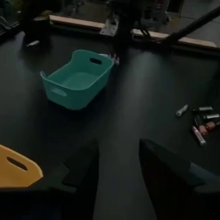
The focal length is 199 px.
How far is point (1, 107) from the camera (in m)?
0.384
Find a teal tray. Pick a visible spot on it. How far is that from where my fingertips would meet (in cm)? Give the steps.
Where the fingertips would meet: at (118, 146), depth: about 11.0 cm
Teal tray: at (78, 79), depth: about 46.9 cm
Ahead = object depth - fingertip depth = 46.9 - 11.0 = 35.9 cm
Right of the fingertips: about -6.3 cm
Down from the fingertips: about -9.5 cm
Total distance = sqrt(ahead^2 + right^2 + down^2) = sqrt(35.9^2 + (-6.3)^2 + (-9.5)^2) = 37.7 cm
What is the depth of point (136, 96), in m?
0.451
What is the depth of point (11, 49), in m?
0.563
